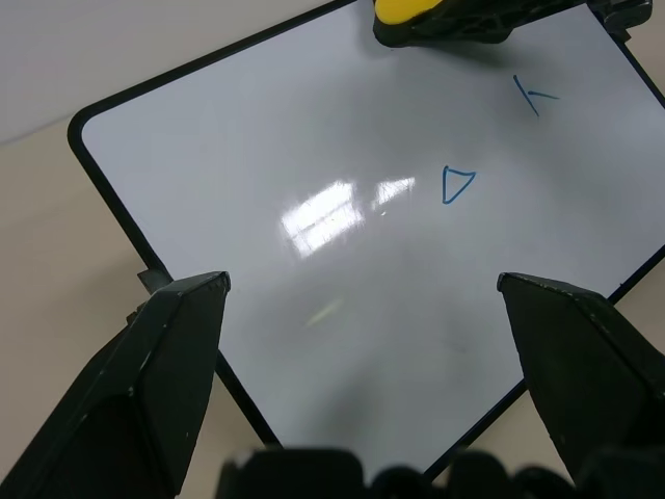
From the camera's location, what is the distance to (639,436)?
61 millimetres

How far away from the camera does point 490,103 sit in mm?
194

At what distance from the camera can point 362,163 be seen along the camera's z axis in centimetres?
17.2

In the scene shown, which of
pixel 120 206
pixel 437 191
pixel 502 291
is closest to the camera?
pixel 502 291

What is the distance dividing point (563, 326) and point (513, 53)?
17.6 cm

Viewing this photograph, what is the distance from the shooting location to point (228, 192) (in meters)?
0.152

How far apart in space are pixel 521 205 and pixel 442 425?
104mm

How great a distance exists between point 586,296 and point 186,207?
124 mm

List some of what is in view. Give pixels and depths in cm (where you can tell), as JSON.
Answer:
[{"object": "small triangle", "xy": [456, 184], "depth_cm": 18.2}, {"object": "eraser", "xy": [417, 11]}]

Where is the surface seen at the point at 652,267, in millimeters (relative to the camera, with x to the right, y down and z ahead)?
(158, 8, 200)

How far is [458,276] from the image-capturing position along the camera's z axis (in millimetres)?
172

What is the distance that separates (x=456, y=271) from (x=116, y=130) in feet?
0.462

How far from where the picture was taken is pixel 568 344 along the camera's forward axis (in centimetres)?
7.6

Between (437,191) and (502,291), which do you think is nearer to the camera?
(502,291)

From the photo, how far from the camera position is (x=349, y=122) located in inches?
6.84

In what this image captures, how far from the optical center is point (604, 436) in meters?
0.067

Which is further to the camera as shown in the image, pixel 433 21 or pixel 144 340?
pixel 433 21

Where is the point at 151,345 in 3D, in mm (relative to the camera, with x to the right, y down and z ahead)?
(-28, 15, 64)
